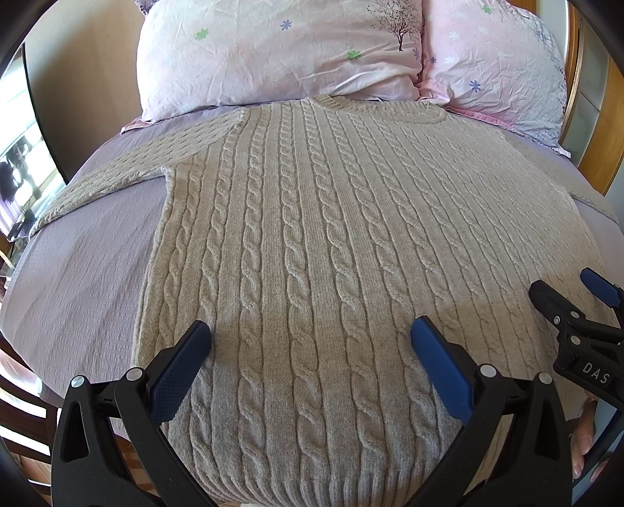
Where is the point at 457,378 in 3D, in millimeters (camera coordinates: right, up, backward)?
(50, -42, -63)

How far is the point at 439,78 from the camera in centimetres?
30.8

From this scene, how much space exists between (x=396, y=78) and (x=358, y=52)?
7.7 cm

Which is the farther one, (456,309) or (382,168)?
(382,168)

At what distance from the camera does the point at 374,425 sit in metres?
0.084

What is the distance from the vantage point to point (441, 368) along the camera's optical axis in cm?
7.6

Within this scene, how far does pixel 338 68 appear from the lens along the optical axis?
0.294m

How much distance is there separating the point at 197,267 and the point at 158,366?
0.248 feet

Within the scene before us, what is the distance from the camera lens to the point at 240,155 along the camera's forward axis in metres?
0.215

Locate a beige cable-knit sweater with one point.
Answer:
[312, 234]

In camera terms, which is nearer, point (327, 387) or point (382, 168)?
point (327, 387)

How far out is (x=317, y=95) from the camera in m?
0.314

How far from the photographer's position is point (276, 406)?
0.298 ft

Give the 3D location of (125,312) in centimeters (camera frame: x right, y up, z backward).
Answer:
(-12.3, -3.9, -12.2)

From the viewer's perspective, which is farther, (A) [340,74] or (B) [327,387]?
(A) [340,74]

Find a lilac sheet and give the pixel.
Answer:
(86, 265)

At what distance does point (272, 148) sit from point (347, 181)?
0.089 m

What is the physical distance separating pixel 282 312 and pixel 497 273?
5.59 inches

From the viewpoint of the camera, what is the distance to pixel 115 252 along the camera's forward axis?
0.501ft
